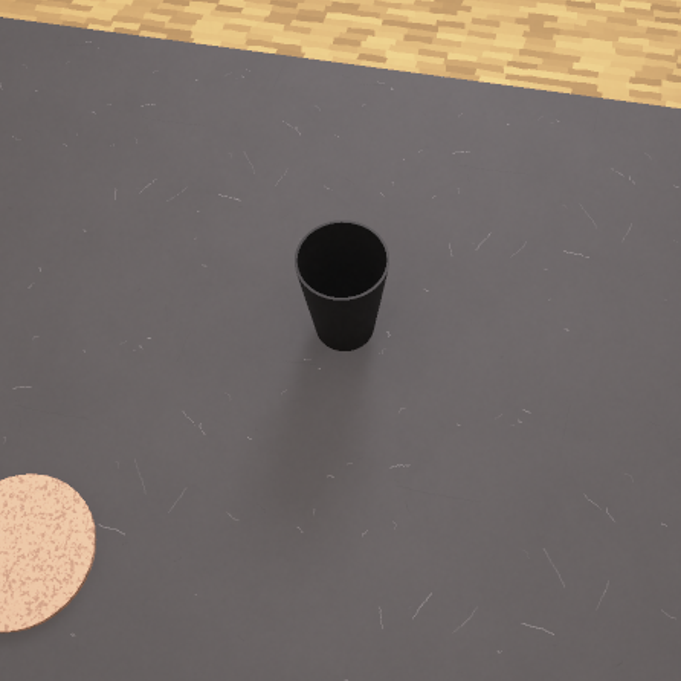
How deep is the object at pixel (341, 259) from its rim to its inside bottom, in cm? 7.5
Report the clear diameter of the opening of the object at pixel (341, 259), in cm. 5.1
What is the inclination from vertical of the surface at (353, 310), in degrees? 6
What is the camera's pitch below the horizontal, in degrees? 62
